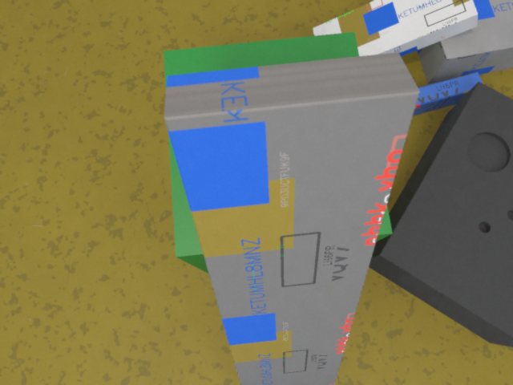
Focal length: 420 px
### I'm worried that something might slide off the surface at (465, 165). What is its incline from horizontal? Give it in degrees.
0

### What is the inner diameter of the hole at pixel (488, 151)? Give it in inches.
1.1

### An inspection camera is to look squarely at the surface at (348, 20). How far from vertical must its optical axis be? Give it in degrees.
25

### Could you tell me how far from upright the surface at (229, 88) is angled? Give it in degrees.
64

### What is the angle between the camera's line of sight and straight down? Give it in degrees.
14

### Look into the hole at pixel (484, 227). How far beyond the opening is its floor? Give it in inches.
0.2

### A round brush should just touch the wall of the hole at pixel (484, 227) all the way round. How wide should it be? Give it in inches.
0.3

